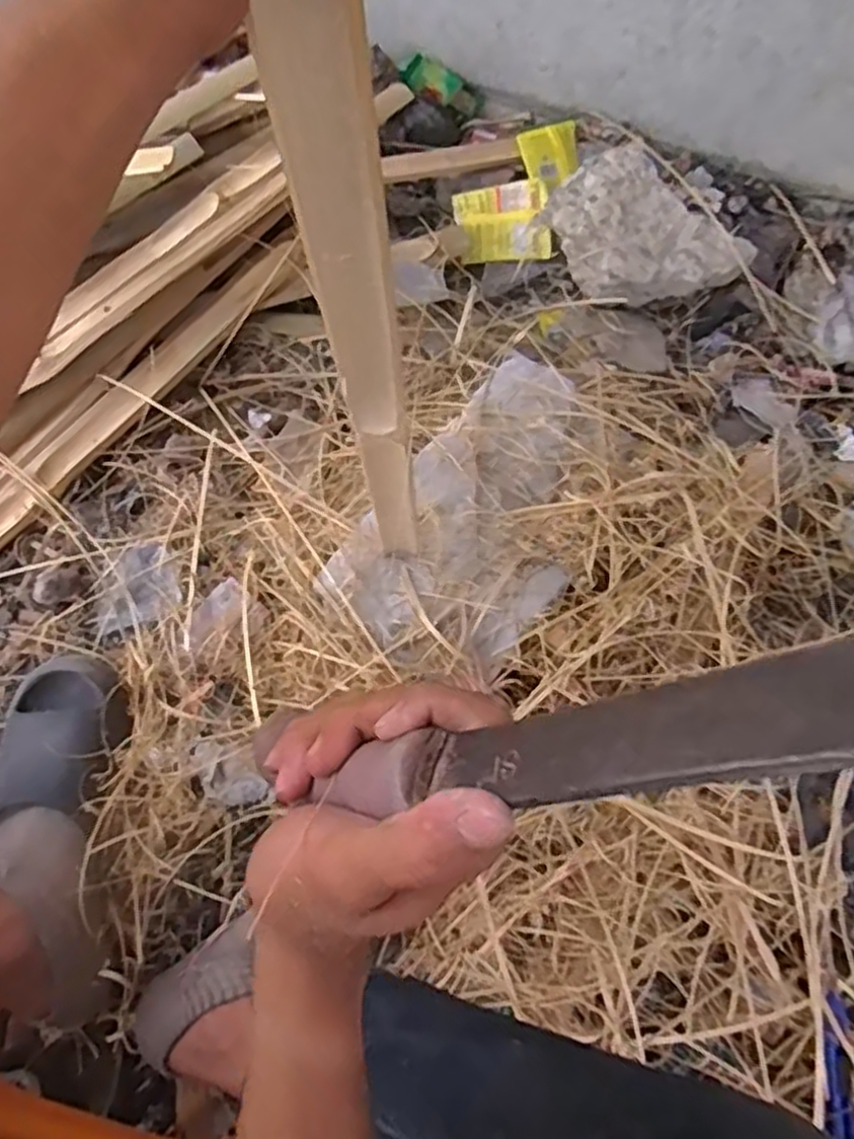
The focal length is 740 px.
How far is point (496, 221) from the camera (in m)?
0.956
